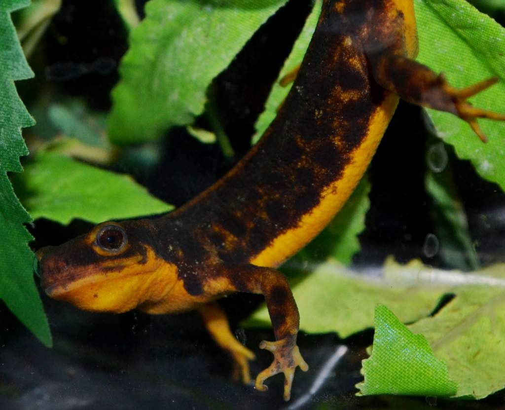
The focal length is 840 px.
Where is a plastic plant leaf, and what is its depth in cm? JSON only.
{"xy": [359, 297], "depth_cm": 13.1}
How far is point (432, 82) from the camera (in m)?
0.097
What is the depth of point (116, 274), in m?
0.111
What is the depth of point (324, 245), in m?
0.133
